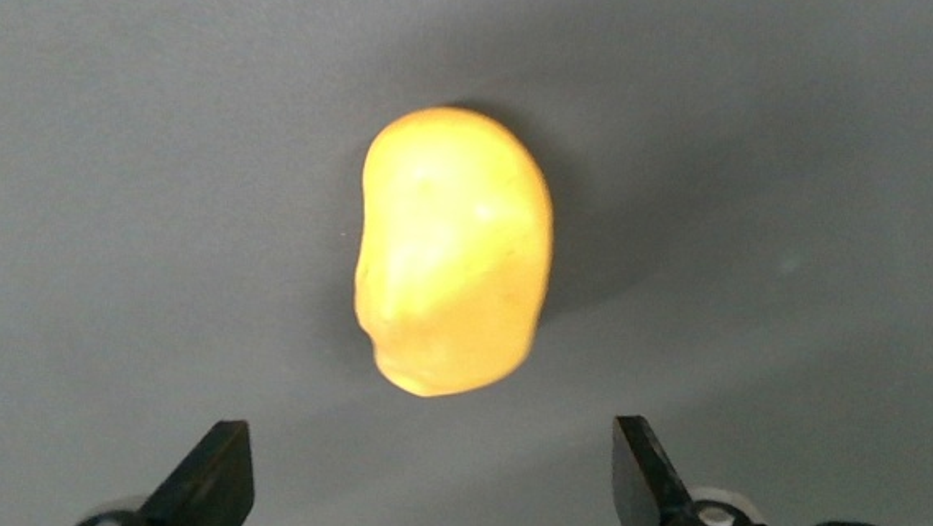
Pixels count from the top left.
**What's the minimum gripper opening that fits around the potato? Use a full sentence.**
From the image, the width of the potato is estimated at 6 cm.

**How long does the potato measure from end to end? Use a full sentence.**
The physical length of the potato comes to roughly 9 cm.

